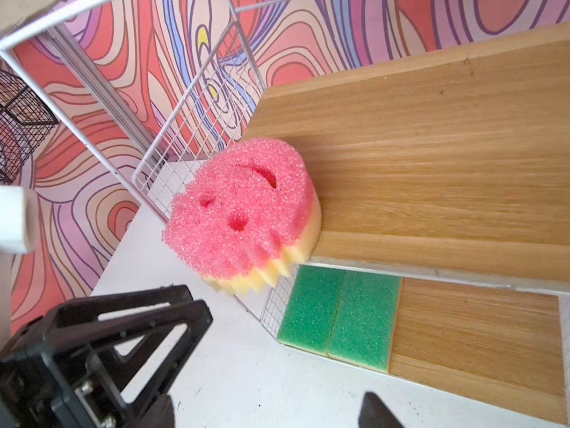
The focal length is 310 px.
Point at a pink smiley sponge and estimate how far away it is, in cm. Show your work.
Location: (243, 225)
Edges: (195, 270), (304, 164)
Size in pixels = √((304 - 195)² + (270 - 164)²) = 152 px
Actual size ≈ 9.5 cm
Depth = focal length · actual size / size in pixels = 310 · 9.5 / 152 = 19.4 cm
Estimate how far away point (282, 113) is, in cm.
31.1
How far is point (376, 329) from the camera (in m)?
0.375
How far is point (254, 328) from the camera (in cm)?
47.8
